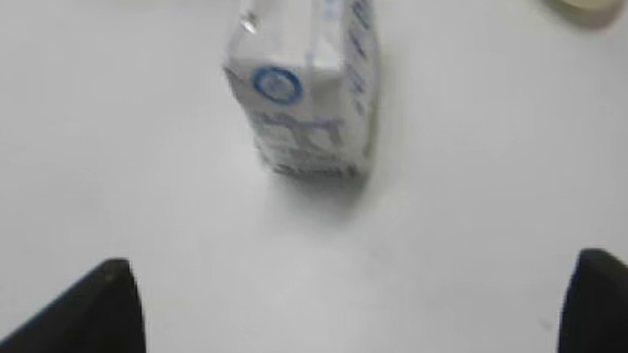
**Should you shift left or right to be lined up with the milk at (302, 63)?**
left

**Along the direction of approach, how far does the milk at (302, 63) lie ahead of the tips? Use centimetres.**
9.3

**In the gripper's camera frame: up or down to point at the milk at (302, 63)?**
up

